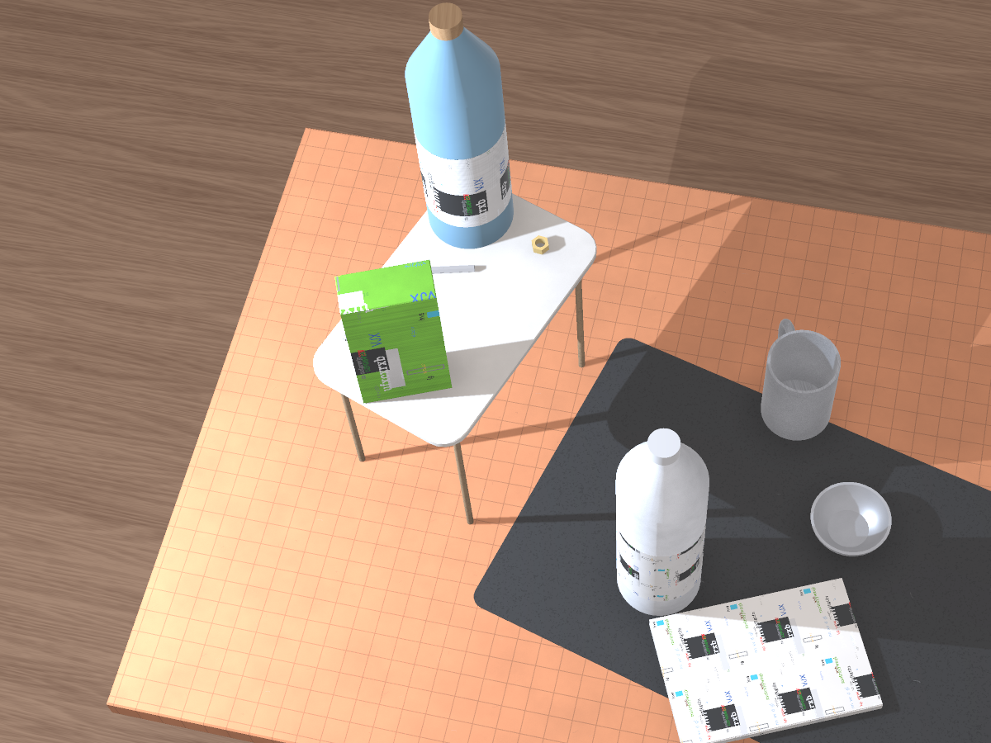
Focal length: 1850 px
the bowl at <851, 518> observed depth (m): 1.96
the nut at <539, 240> camera depth (m): 1.88
the bottle at <460, 132> or point <282, 72> farther away: point <282, 72>
closer to viewer point <685, 633> vs point <846, 144>: point <685, 633>
the nut at <539, 240> to the bowl at <851, 518> straight line (m): 0.45
sensor-to-point <829, 537> distance (m): 1.95
point <87, 632> depth from viewpoint (m): 2.84
